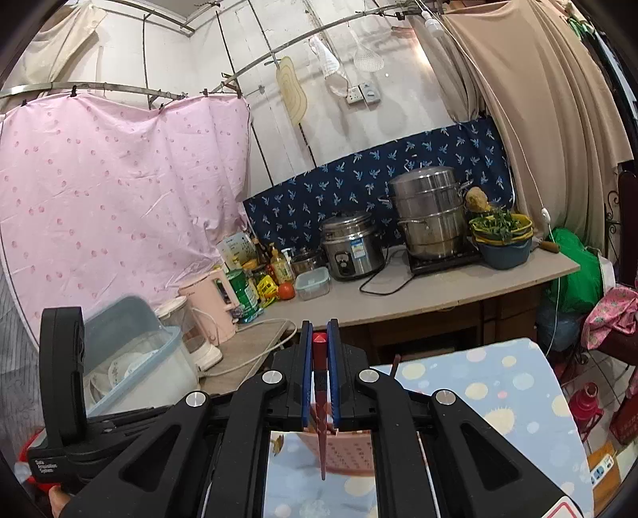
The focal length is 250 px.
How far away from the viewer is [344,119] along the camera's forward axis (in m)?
1.164

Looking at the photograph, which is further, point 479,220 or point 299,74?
point 299,74

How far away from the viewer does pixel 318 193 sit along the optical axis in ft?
4.090

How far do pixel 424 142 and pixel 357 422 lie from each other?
48.76 inches

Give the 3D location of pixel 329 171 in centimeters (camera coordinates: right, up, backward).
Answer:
(4.7, 48.6, -118.2)

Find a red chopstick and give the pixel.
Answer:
(321,434)

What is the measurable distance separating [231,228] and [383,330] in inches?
38.07

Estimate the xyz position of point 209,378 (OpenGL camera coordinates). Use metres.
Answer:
(-0.326, -0.324, -0.622)

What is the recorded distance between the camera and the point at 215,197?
3.759 ft

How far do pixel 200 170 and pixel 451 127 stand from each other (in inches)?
49.34

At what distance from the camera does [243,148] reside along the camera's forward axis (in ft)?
4.200

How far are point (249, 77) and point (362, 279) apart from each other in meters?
1.394

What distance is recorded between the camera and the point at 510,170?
32.75 inches

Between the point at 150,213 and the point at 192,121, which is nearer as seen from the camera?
the point at 150,213

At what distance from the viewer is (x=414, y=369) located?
0.508m

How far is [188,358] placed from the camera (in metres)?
0.545

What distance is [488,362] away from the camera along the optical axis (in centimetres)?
42.0

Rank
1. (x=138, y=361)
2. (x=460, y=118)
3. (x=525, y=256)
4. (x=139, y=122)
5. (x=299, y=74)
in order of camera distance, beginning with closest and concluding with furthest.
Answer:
(x=138, y=361), (x=525, y=256), (x=139, y=122), (x=460, y=118), (x=299, y=74)

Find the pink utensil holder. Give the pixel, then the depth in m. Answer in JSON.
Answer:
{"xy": [351, 452], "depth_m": 0.279}
